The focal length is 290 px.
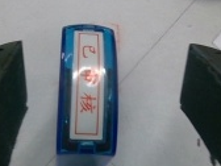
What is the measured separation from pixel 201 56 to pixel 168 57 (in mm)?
67

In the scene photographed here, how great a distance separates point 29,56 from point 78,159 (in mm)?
75

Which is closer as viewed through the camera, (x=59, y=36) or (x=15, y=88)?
(x=15, y=88)

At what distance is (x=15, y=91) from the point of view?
93mm

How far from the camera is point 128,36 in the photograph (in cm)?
16.8

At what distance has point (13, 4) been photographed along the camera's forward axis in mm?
165

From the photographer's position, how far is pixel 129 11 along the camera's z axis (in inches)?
6.89

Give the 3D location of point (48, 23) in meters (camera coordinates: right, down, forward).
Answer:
(-0.036, -0.035, 0.164)

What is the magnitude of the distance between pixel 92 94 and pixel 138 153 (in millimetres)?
63

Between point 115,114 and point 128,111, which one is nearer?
point 115,114

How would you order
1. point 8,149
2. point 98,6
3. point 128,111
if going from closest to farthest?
point 8,149, point 128,111, point 98,6

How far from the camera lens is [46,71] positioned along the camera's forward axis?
6.01 inches

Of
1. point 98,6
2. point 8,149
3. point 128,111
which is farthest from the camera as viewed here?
point 98,6

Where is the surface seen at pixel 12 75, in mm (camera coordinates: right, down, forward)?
(-32, -2, 92)

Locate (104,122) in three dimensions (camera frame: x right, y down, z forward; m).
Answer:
(-0.002, 0.013, 0.093)

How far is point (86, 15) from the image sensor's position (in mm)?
170

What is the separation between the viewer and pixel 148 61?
16.4cm

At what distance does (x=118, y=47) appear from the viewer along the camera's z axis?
164 millimetres

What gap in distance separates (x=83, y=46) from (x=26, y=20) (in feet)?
0.260

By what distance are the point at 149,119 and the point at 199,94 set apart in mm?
54

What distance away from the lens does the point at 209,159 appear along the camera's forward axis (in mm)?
148

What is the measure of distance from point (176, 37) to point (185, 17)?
0.016 metres

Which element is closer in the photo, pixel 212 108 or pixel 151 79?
pixel 212 108
